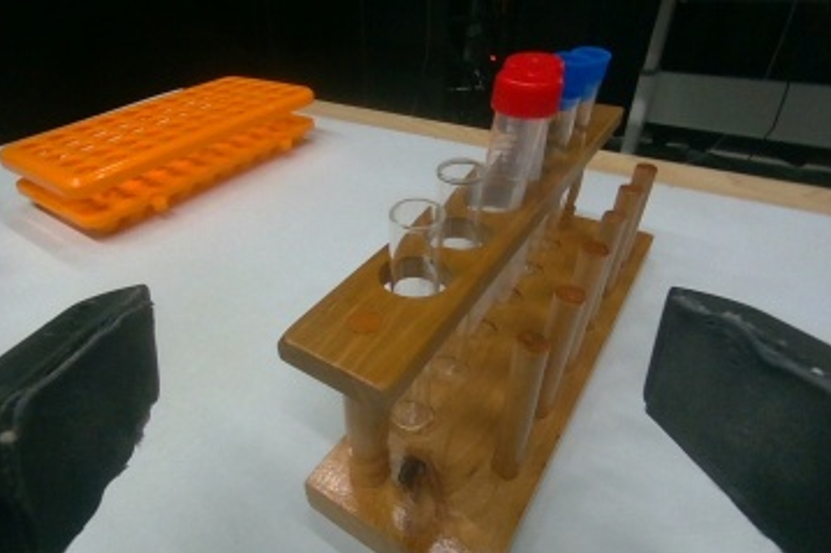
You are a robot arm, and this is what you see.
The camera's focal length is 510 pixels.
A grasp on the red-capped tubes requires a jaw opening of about 1.8 centimeters.
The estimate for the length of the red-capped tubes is 5.7 centimeters.
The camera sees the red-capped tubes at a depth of 15.4 centimeters.
